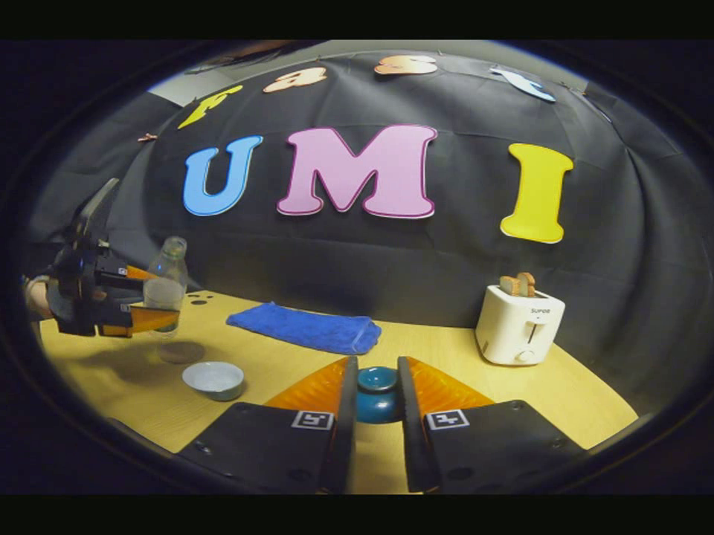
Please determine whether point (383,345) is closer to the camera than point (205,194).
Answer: Yes
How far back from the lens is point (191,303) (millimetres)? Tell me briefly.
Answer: The z-distance from the camera to point (191,303) is 543 mm.
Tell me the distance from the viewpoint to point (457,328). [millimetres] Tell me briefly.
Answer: Along the camera's viewing axis, point (457,328) is 507 mm out.
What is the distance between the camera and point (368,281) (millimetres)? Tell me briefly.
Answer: Looking through the camera, point (368,281) is about 534 mm away.
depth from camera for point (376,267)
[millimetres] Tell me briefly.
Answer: Along the camera's viewing axis, point (376,267) is 519 mm out.
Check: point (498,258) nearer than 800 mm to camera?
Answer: Yes
